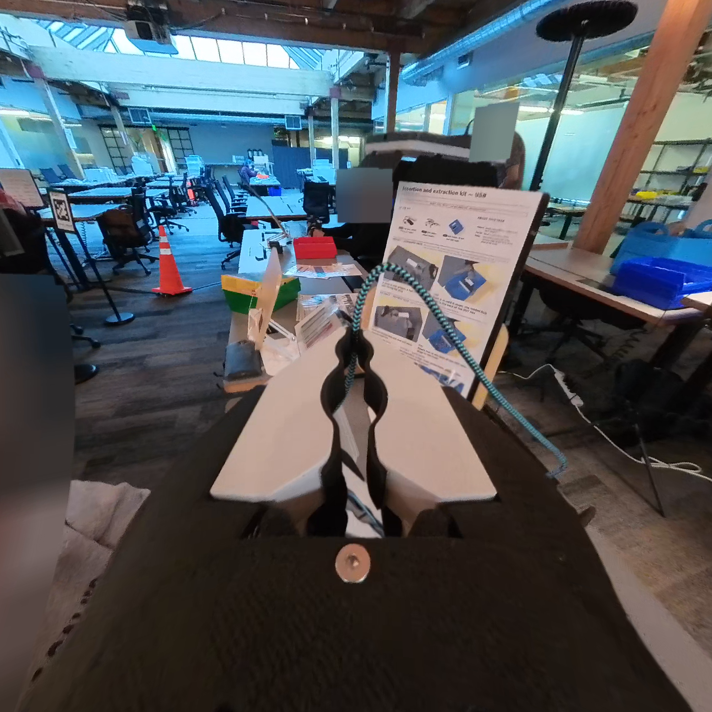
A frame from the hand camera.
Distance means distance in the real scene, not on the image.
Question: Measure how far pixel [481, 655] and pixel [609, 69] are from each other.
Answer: 766.5 cm

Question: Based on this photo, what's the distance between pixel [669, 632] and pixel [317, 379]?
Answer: 77.2 cm

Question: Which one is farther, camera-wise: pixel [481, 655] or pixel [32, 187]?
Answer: Pixel [32, 187]

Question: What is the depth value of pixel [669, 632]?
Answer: 47.8 cm

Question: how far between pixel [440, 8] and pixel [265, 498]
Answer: 734.2 cm

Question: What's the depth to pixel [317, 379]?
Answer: 9.9 cm

